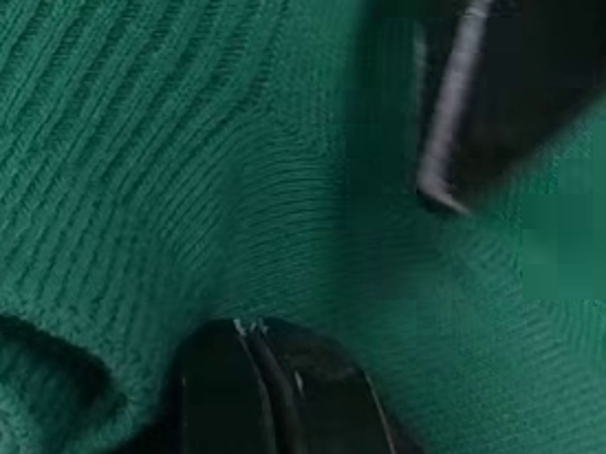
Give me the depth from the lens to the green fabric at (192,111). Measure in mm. 84 millimeters
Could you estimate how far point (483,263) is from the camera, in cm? 9.8 centimeters
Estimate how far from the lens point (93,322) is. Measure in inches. 2.6 inches
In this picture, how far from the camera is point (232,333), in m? 0.085 meters
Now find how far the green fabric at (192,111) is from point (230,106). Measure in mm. 5 millimeters
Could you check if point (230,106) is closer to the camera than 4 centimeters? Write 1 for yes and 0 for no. 0
